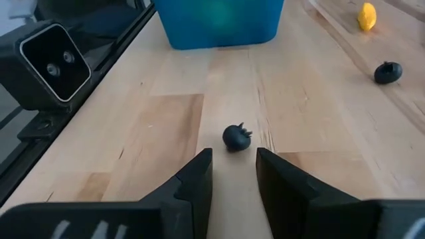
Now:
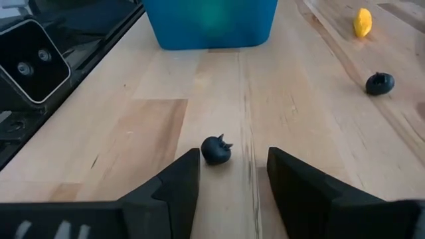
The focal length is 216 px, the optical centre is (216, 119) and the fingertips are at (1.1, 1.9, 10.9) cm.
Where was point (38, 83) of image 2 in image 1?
[63, 83]
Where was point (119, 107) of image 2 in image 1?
[139, 103]
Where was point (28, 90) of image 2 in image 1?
[56, 89]
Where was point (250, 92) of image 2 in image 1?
[263, 86]
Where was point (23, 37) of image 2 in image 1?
[50, 40]
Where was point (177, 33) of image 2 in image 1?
[189, 33]
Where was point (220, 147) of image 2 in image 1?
[241, 134]
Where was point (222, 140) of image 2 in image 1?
[242, 128]
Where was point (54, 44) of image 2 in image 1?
[76, 46]
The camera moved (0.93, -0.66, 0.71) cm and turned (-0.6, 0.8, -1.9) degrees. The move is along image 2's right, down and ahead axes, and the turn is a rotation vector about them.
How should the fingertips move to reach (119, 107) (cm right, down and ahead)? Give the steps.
In image 1: (139, 103)
Lens distortion: small
Corrected for the turn = (139, 103) rotated by (0.6, -0.8, 1.9) degrees = (136, 98)
Shift in x = 136 - 119 = 17 px
Pixels from centre = 136 - 216 = -80 px
Depth = (focal length · move right - pixels from centre · move ahead) / shift = (216 · 0.93 - (-80) · 0.71) / 17 = (200.88 - (-56.8)) / 17 = 257.68 / 17 = 15.2 cm
Right of the camera = (x - centre x) · depth / focal length = (119 - 216) · 15.2 / 216 = -6.8 cm
Down from the camera = (y - centre y) · depth / focal length = (107 - 119) · 15.2 / 216 = -0.8 cm
From the fingertips = (right, down, depth) - fingertips = (-6.8, -0.8, 15.2) - (1.1, 1.9, 10.9) = (-7.9, -2.7, 4.3) cm
Between the fingers? no
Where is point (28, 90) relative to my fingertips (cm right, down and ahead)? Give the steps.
In image 1: (56, 89)
Lens distortion: small
Corrected for the turn = (56, 89) rotated by (0.6, -0.8, 1.9) degrees = (52, 81)
Shift in x = 52 - 28 = 24 px
Pixels from centre = 52 - 216 = -164 px
Depth = (focal length · move right - pixels from centre · move ahead) / shift = (216 · 0.93 - (-164) · 0.71) / 24 = (200.88 - (-116.44)) / 24 = 317.32 / 24 = 13.2 cm
Right of the camera ≈ -11.7 cm
Down from the camera ≈ -1.8 cm
From the fingertips = (right, down, depth) - fingertips = (-11.7, -1.8, 13.2) - (1.1, 1.9, 10.9) = (-12.8, -3.7, 2.3) cm
Between the fingers? no
